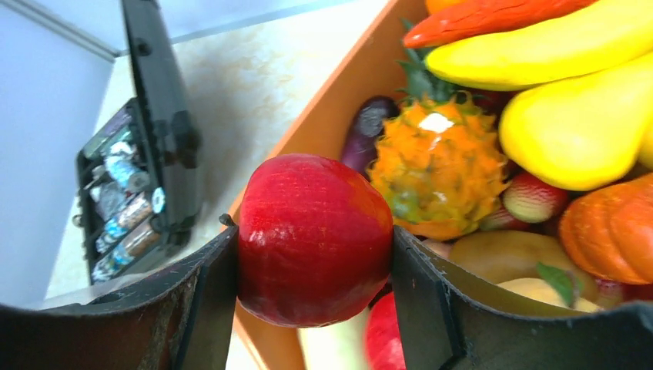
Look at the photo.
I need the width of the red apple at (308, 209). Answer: 0.059 meters
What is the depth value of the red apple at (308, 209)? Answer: 0.120 meters
